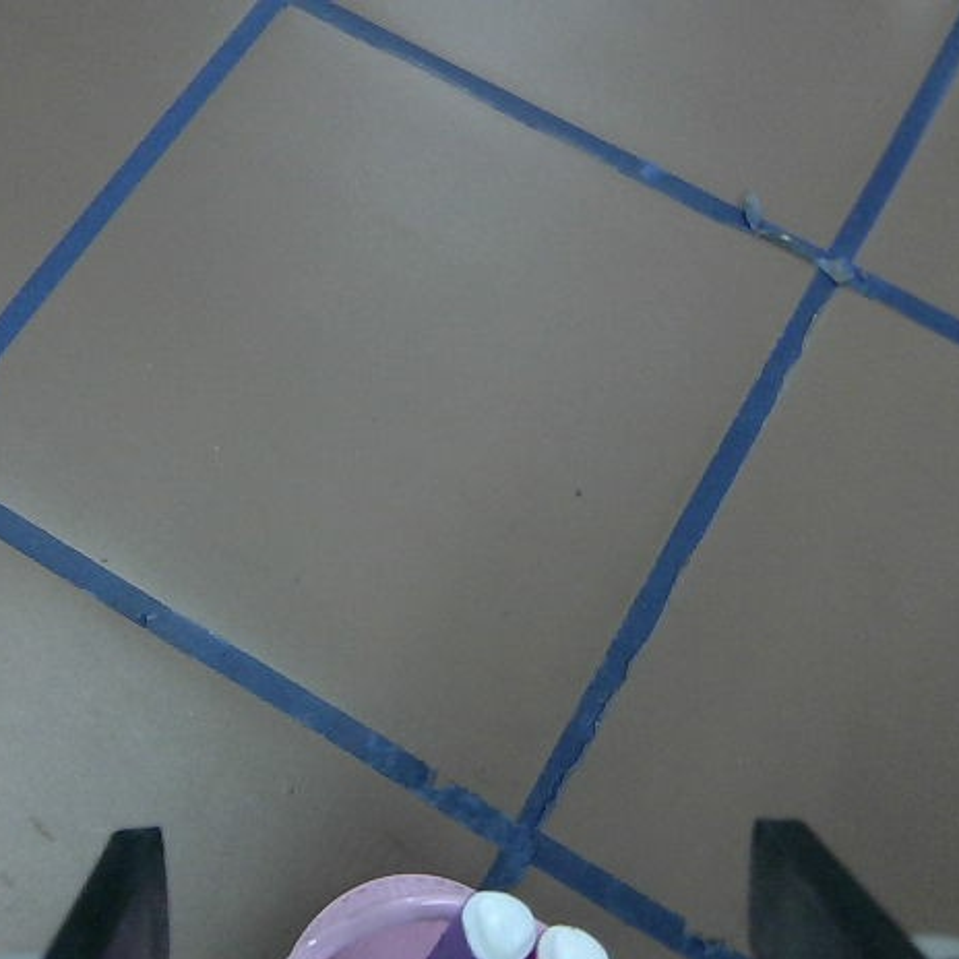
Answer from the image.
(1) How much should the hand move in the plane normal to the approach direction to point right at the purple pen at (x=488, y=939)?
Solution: 10 millimeters right, 36 millimeters down
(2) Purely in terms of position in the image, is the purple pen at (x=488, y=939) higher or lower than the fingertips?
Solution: lower
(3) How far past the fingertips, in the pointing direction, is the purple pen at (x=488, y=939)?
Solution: 32 millimeters
